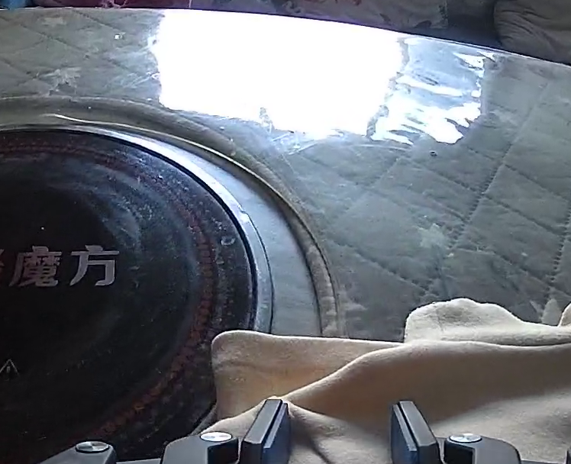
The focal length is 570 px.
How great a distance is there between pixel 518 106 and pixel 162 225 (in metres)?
0.343

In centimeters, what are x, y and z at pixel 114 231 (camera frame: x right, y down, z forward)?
(-7.6, -0.1, 24.6)

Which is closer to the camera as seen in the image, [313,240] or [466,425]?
[466,425]

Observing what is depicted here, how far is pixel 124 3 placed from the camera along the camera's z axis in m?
1.243

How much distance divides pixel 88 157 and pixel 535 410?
241mm

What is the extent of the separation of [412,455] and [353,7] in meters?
1.718

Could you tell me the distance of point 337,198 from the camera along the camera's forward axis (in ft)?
0.946

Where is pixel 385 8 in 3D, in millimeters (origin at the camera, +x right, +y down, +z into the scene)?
(304, -720, 1701)

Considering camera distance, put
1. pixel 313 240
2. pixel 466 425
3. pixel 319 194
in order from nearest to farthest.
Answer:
pixel 466 425 < pixel 313 240 < pixel 319 194

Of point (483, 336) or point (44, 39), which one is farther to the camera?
point (44, 39)

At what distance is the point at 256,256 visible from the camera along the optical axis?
9.82 inches

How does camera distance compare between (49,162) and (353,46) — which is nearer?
(49,162)

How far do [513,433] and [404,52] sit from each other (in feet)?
1.357

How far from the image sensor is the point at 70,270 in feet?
0.731

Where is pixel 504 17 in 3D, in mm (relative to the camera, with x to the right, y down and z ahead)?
(784, -809, 1879)

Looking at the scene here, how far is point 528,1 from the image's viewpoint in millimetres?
1857

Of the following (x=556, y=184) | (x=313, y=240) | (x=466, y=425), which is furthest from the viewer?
(x=556, y=184)

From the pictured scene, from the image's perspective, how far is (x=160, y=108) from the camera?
0.334m

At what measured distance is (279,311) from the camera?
0.227m

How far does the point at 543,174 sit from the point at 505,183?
4.3cm

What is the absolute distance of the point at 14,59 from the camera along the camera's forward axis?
0.364m

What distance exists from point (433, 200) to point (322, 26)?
0.275 metres

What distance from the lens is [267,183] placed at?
29.1 centimetres
